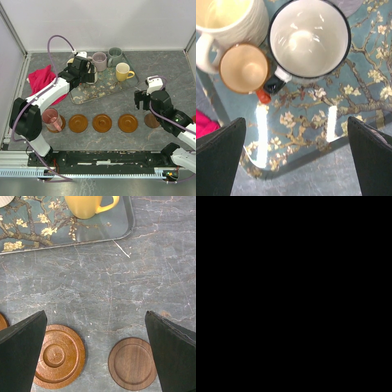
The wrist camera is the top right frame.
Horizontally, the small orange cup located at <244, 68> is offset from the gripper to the left.
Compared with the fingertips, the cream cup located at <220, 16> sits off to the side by 11.5 cm to the left.
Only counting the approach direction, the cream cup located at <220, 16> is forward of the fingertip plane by 18.7 cm.
